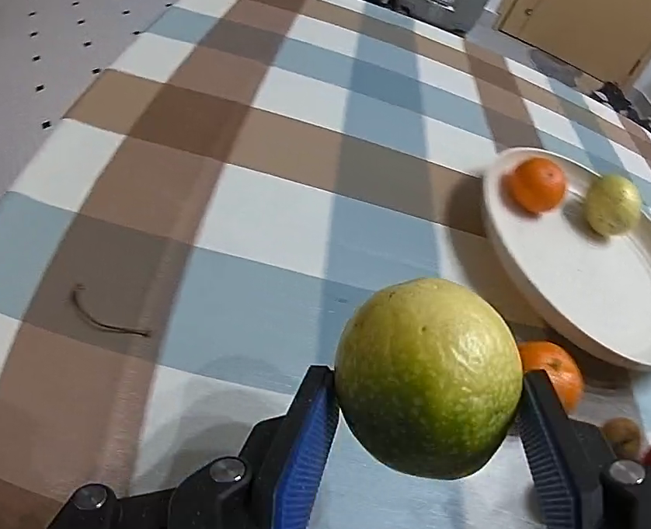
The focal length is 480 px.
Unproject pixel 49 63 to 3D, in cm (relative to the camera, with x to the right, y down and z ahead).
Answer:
(-80.2, -53.3, 108.5)

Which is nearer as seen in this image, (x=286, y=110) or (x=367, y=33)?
(x=286, y=110)

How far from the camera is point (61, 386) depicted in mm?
179

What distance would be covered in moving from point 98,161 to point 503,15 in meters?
2.49

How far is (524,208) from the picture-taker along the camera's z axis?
0.35 metres

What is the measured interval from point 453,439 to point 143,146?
10.23 inches

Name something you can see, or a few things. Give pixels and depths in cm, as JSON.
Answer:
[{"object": "round yellow-green citrus fruit", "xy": [429, 379], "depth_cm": 10.0}, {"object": "checked tabletop", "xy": [224, 204], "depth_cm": 27.2}]

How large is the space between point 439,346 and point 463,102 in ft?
1.37

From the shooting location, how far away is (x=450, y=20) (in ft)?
6.10

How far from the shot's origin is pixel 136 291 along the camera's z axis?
0.722ft

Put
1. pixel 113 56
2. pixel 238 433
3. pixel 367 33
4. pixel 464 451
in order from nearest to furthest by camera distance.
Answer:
pixel 464 451 → pixel 238 433 → pixel 367 33 → pixel 113 56

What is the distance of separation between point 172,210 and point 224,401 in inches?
4.48

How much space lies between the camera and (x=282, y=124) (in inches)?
13.35

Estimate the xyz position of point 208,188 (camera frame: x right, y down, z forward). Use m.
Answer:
(-0.071, -0.044, 0.276)

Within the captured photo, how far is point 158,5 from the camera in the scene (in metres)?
1.43

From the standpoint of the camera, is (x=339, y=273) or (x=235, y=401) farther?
(x=339, y=273)

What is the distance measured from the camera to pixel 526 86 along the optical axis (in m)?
0.56

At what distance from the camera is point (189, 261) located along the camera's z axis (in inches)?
9.47
